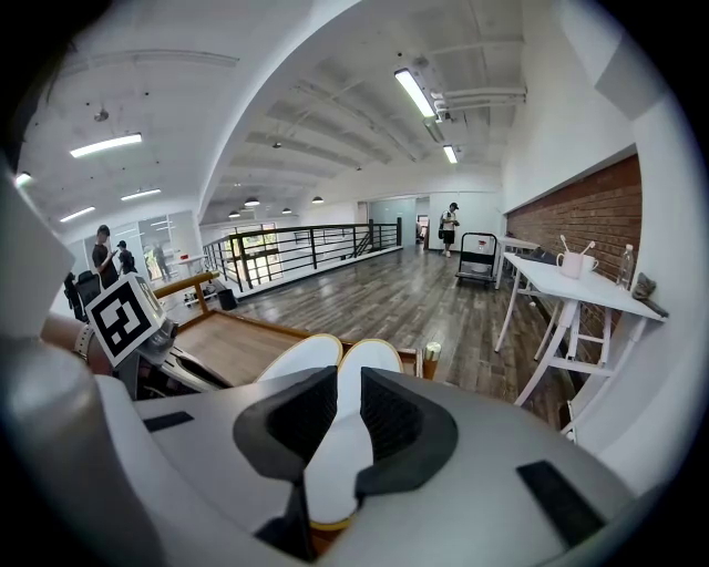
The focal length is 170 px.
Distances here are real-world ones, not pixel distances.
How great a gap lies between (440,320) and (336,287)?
1606 mm

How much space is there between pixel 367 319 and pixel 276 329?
53.38 inches

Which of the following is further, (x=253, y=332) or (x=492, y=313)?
(x=492, y=313)

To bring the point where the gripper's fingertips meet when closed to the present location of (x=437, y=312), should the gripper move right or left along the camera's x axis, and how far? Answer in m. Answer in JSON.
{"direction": "right", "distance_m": 0.934}

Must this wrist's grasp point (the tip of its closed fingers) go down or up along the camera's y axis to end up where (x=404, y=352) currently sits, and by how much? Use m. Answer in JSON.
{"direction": "down", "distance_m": 0.068}

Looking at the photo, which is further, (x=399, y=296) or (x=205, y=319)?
(x=399, y=296)

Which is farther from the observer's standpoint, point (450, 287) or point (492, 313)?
point (450, 287)

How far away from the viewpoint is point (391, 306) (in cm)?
190.6

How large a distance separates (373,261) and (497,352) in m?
3.585

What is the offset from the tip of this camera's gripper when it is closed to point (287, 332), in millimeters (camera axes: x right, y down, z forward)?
(-140, 54, 258)

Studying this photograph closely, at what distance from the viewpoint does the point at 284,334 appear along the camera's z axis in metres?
0.367

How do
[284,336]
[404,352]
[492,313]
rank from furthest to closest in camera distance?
[492,313] > [284,336] > [404,352]

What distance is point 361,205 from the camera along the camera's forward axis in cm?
594.0

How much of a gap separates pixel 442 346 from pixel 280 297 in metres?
2.145

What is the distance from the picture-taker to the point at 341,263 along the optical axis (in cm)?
410.2

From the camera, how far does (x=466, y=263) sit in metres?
2.628

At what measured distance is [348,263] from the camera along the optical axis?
4189 millimetres

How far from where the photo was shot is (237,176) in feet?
14.526

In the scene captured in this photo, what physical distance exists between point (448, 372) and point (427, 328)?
532 millimetres

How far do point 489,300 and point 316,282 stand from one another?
2.673m

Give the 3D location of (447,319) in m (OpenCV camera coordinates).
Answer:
(0.967, 0.333, 1.528)

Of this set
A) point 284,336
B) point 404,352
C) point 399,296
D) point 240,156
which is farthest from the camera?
point 240,156

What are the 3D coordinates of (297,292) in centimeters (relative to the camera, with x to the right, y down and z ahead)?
(-82.5, 10.0, 250.1)

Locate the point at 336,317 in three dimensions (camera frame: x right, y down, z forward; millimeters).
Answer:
(-156, 327, 1744)

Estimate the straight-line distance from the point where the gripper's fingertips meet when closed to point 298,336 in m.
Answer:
0.277

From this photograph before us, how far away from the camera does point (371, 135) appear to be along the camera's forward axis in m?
3.704

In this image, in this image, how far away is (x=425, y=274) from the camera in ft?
9.941
